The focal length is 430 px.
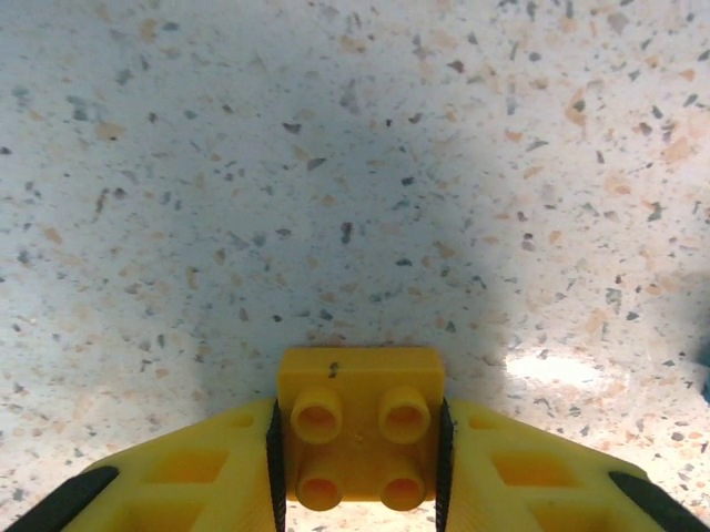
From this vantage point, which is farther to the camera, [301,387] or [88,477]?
[301,387]

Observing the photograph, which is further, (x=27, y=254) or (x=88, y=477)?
(x=27, y=254)

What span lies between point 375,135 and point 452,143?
0.01 m

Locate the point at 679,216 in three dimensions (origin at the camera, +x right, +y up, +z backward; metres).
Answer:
(0.062, 0.009, -0.082)

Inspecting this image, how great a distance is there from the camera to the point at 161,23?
0.07 meters

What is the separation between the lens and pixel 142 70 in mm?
77

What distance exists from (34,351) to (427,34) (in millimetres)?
103

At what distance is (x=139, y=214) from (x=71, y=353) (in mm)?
36

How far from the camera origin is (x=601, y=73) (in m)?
0.07

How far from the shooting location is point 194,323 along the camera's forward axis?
9.0 cm

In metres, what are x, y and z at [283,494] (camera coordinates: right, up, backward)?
(-0.014, -0.044, -0.083)

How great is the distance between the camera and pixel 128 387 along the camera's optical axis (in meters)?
0.10

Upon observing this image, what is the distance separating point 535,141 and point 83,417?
0.369 ft

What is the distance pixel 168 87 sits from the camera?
0.254 ft

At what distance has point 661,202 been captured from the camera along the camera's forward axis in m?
0.08

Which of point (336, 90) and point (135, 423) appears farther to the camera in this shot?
point (135, 423)

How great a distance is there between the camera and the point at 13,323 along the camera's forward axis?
0.300 feet
